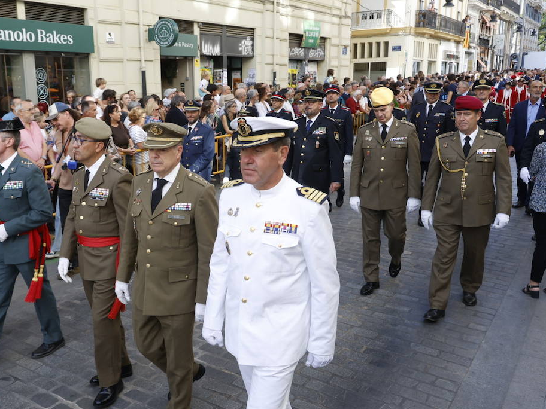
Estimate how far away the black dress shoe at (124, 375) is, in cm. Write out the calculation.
Edge pixels: (89, 384), (132, 369)
Actual size across the line of sight ≈ 38.4 cm
Apparent size = √((132 - 89)² + (384 - 369)²) = 46 px
Focal length ≈ 540 px
Distance from the camera = focal length · actual size / apparent size = 540 · 38.4 / 46 = 450.8 cm
